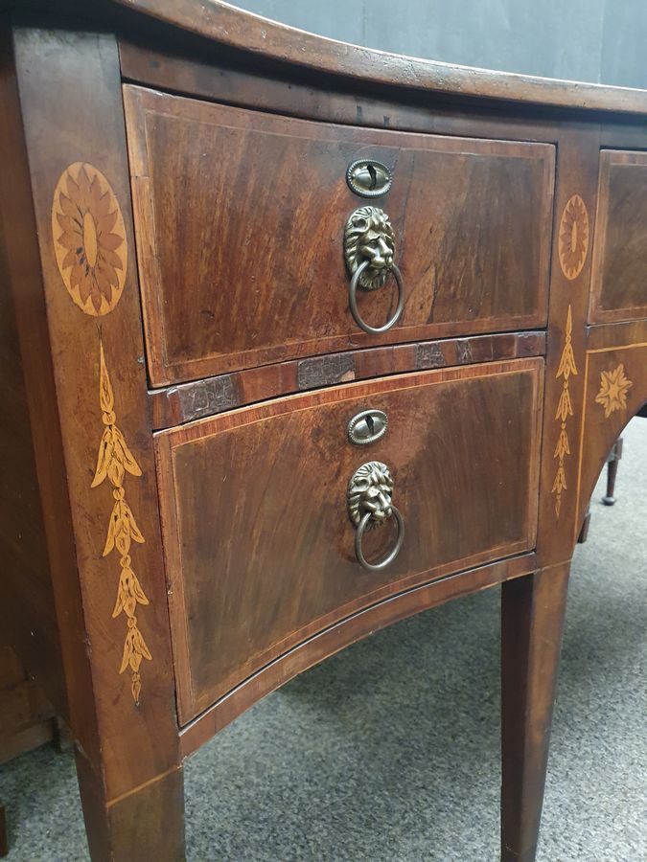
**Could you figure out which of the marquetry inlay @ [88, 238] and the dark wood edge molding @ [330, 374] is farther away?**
The more distant is the dark wood edge molding.

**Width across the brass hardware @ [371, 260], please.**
Somewhere near 1.3 in.

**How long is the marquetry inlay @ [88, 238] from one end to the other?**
3.4 in, roughly.

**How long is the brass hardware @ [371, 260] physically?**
Maybe 3.4 in.

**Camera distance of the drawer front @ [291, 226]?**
Looks like 28.7 in.

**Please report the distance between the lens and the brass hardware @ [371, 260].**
Depth: 30.1 in.

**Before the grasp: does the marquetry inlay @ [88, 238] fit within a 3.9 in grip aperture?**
yes

